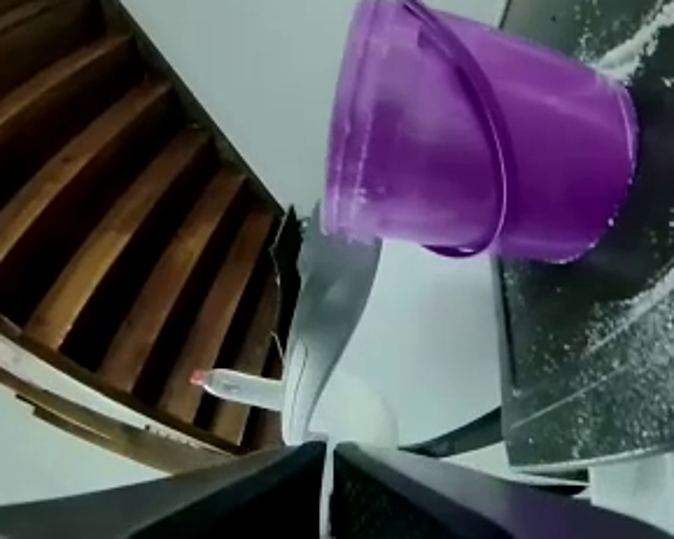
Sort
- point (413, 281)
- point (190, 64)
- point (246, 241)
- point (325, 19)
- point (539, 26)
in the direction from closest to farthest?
1. point (539, 26)
2. point (413, 281)
3. point (325, 19)
4. point (190, 64)
5. point (246, 241)

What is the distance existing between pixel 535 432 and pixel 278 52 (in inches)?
59.86

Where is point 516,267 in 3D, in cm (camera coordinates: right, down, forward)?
(15.4, -0.2, 28.3)

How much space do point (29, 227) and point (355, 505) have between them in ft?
3.862

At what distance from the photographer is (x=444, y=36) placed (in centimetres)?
14.6

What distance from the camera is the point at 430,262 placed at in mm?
509

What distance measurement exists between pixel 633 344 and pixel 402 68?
0.168m

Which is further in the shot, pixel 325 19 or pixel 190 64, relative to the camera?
pixel 190 64

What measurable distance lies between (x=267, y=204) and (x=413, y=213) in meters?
1.764

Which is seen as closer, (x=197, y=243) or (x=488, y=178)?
(x=488, y=178)

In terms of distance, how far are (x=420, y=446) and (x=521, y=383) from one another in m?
0.349

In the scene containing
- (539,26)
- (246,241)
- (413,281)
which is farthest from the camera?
(246,241)

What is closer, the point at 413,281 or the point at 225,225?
the point at 413,281

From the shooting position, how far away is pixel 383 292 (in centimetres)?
47.6

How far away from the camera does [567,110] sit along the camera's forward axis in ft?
0.499

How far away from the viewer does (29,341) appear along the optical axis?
0.761 meters

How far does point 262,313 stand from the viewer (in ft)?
5.817

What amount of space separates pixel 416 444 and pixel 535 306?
1.232ft

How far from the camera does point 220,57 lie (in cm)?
131.5

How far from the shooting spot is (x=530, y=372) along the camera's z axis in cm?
22.5

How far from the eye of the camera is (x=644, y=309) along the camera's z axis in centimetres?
13.3

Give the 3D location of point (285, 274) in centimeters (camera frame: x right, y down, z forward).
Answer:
(-9.5, 0.8, 64.3)

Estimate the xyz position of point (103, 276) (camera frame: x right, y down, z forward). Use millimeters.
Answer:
(-755, 21, 1022)
